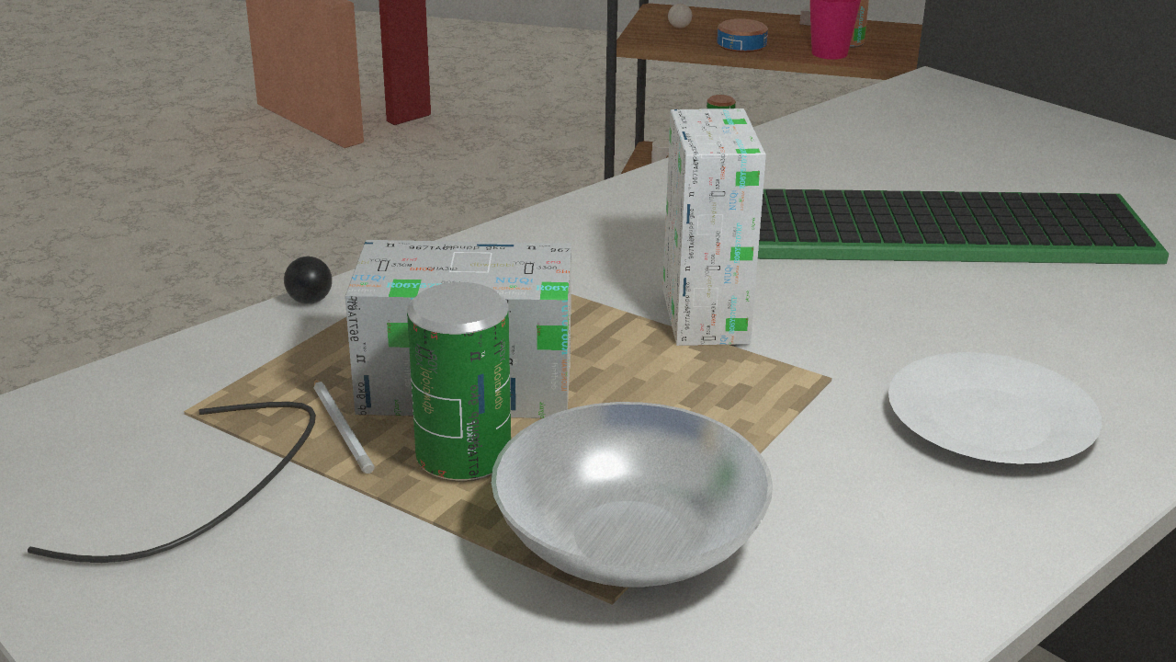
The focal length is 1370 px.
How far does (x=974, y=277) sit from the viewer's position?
1209 millimetres

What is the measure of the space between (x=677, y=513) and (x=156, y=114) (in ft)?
10.049

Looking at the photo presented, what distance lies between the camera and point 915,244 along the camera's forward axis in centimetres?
123.4

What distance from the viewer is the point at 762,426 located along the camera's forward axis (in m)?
0.993

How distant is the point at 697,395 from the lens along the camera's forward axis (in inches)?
40.46

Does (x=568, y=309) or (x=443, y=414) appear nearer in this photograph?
(x=443, y=414)

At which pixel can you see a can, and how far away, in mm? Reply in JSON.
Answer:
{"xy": [459, 379], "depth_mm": 884}

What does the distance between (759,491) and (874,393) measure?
21.8 centimetres

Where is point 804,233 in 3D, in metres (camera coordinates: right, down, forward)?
(0.196, -0.089, 1.245)

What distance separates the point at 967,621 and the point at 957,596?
0.073 ft

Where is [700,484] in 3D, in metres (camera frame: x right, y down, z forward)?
(0.074, 0.101, 0.904)

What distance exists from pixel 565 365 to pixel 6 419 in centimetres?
40.7

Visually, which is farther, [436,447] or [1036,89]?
[1036,89]

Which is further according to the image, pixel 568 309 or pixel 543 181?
pixel 543 181

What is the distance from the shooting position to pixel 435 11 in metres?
4.411

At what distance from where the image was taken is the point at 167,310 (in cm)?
269.1

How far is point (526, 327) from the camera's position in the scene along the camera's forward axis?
3.151 feet

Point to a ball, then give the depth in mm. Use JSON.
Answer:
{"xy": [308, 279], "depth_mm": 1127}

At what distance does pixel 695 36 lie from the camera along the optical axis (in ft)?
7.877
